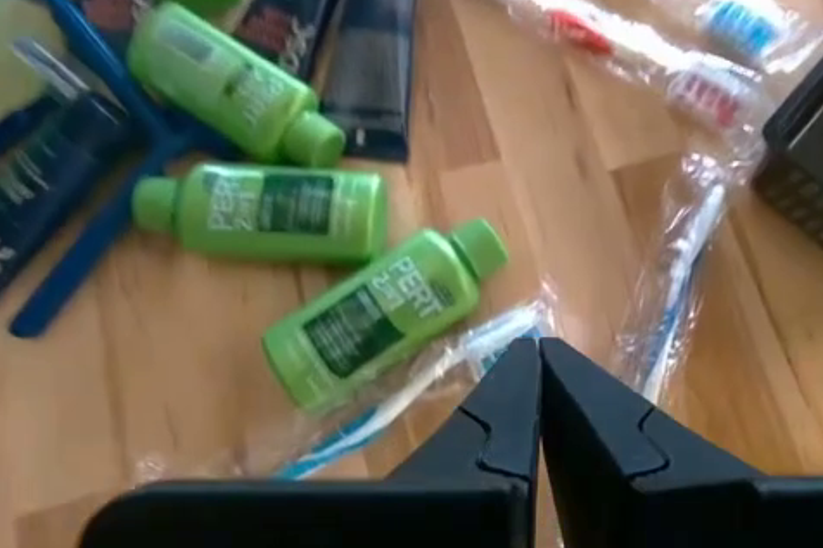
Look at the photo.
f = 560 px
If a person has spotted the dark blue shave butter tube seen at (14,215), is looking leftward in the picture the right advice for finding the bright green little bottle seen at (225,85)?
No.
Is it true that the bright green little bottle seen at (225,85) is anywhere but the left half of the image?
No.
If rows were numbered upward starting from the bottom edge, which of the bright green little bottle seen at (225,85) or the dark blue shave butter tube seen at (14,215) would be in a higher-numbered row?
The bright green little bottle.
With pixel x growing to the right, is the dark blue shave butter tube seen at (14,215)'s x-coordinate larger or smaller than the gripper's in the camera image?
Smaller.
